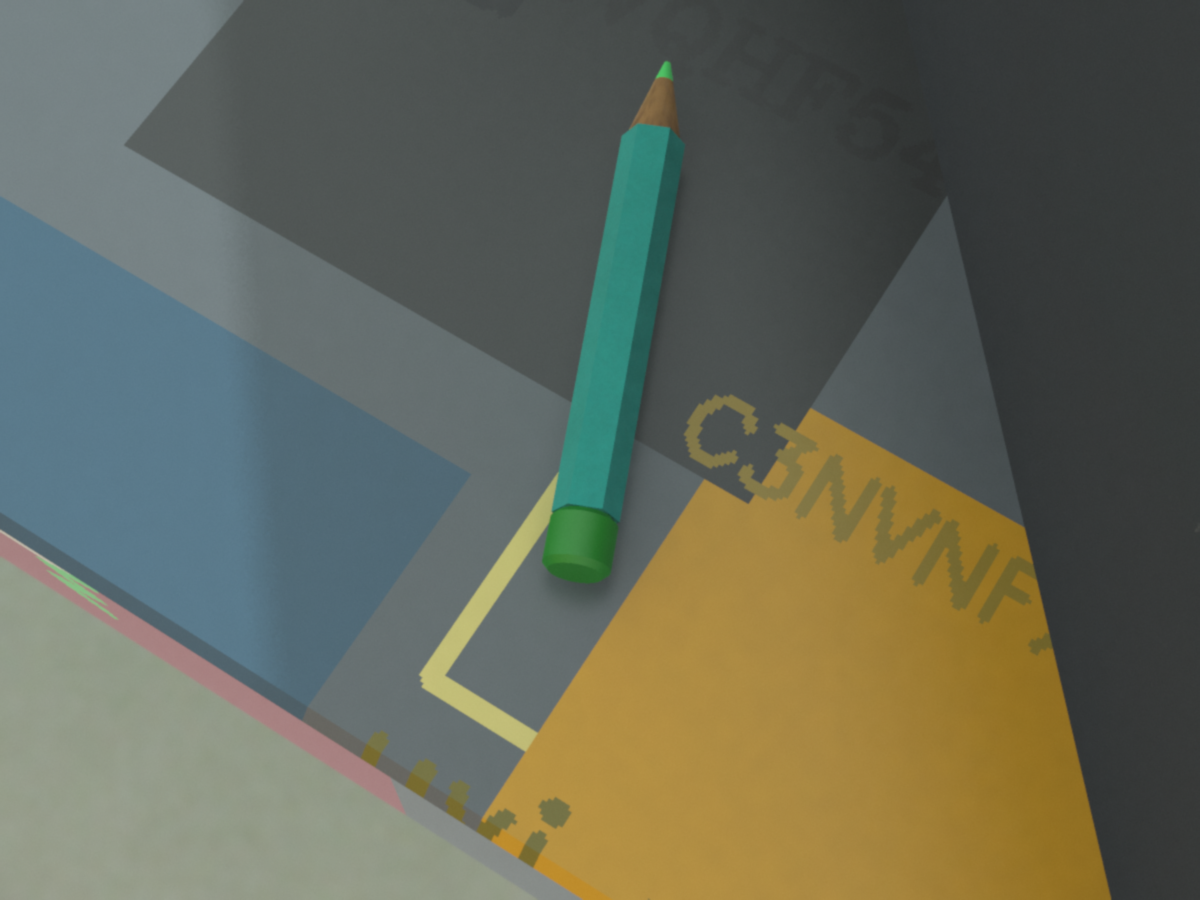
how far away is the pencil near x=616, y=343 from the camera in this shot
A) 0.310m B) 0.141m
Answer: A) 0.310m
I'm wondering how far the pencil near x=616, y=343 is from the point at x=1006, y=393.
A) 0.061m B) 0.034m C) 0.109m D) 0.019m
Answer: A) 0.061m
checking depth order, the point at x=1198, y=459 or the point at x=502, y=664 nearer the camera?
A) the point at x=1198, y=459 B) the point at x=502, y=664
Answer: A) the point at x=1198, y=459
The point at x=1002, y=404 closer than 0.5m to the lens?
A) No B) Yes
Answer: B) Yes
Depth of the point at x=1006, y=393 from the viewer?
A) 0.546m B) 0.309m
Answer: B) 0.309m
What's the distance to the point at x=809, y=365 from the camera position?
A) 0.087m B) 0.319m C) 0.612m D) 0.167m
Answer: B) 0.319m
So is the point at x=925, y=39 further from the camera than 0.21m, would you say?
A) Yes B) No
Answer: A) Yes
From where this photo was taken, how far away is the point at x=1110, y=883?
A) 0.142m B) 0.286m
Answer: B) 0.286m
